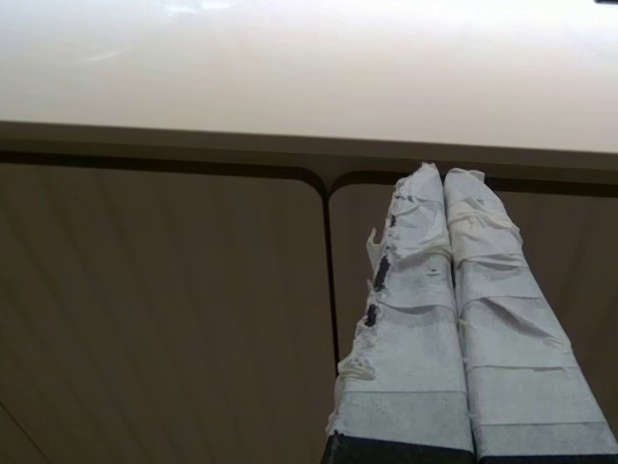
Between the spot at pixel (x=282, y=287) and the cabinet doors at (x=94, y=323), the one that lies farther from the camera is the cabinet doors at (x=94, y=323).
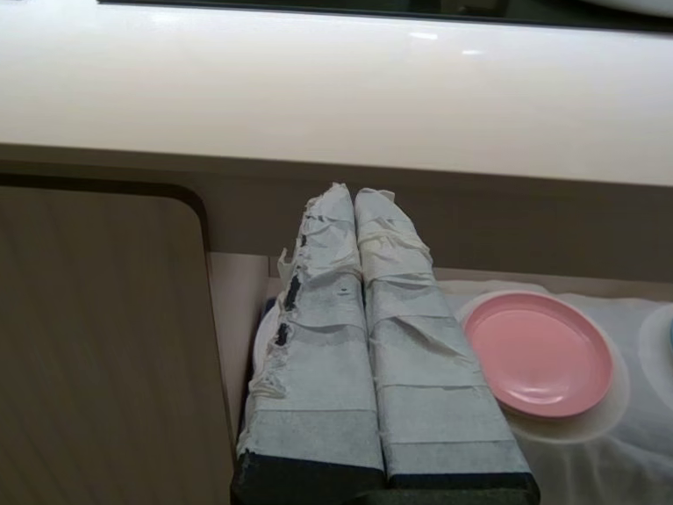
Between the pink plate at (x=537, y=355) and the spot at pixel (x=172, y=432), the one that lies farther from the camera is the pink plate at (x=537, y=355).
